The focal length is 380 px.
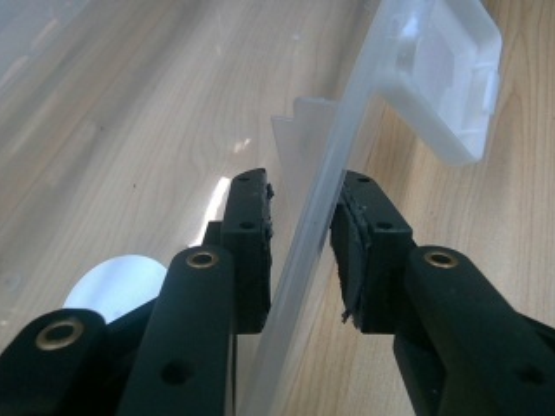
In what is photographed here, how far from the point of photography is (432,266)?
0.241 feet

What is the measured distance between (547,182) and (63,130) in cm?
27.3

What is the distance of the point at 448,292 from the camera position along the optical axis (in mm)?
66

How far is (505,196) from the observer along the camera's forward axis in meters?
0.181

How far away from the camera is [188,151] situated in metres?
0.215

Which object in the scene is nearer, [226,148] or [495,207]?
[495,207]

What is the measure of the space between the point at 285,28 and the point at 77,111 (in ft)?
0.488

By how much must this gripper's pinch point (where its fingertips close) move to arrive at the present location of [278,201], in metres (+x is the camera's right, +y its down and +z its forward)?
(-0.008, -0.005, 0.081)

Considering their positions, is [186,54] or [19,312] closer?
[19,312]

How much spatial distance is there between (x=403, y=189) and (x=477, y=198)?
0.115ft

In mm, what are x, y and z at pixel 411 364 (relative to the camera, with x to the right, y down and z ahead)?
(26, 30, 72)

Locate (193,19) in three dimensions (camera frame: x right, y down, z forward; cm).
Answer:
(-6.2, -13.7, 27.3)

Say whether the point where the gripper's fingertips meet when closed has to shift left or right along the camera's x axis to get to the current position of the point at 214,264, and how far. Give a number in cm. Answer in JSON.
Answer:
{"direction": "left", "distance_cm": 2.1}

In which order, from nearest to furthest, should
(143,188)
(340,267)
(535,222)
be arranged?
(340,267) → (535,222) → (143,188)

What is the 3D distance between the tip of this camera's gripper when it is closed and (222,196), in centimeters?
9.5

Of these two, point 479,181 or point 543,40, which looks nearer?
point 479,181

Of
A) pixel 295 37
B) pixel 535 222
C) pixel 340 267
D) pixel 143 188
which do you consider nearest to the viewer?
pixel 340 267

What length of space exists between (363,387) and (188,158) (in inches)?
5.72

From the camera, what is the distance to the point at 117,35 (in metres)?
0.274

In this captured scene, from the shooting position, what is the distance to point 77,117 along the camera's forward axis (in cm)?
23.8

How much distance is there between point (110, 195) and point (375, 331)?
17.1 cm

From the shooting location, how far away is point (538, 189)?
182mm

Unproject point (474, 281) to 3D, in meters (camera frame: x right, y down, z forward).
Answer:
(0.036, 0.014, 0.069)

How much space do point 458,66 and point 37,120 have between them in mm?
245

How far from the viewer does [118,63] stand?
10.19 inches

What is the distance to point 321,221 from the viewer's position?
0.304ft

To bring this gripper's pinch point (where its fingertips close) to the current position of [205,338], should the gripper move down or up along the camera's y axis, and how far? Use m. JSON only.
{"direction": "down", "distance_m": 0.018}
